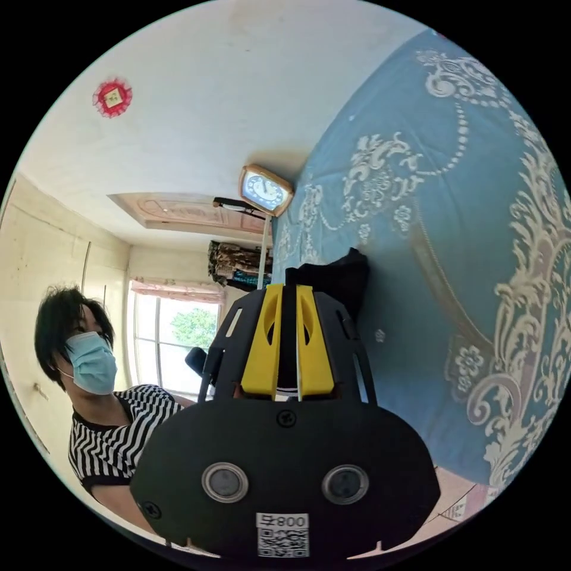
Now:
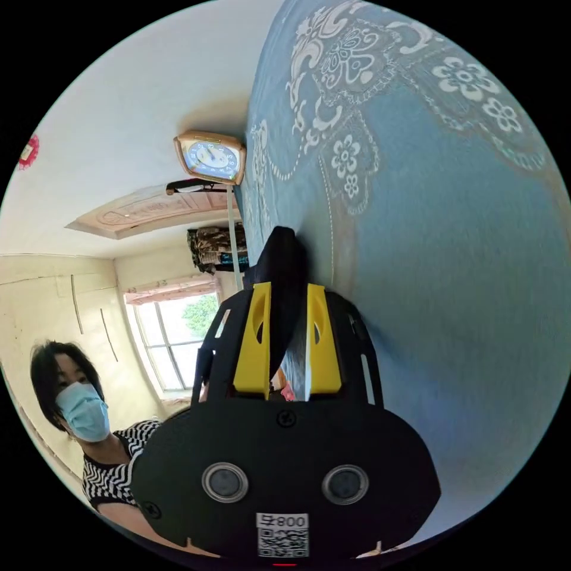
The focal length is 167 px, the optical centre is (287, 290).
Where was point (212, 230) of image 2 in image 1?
[234, 247]
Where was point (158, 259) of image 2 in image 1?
[174, 258]
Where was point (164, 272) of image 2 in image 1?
[176, 272]
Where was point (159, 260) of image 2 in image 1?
[174, 259]
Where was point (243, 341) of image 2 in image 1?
moved
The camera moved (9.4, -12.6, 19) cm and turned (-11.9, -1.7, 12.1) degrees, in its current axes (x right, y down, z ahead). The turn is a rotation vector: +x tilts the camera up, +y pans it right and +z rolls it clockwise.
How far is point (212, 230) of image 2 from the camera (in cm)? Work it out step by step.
Same point in image 1: (234, 247)
Lens distortion: too large to triangulate
Depth by eye ~ 180.4 cm
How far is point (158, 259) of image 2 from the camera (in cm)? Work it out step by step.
Same point in image 1: (174, 258)
Lens distortion: too large to triangulate
Depth by eye ~ 225.1 cm
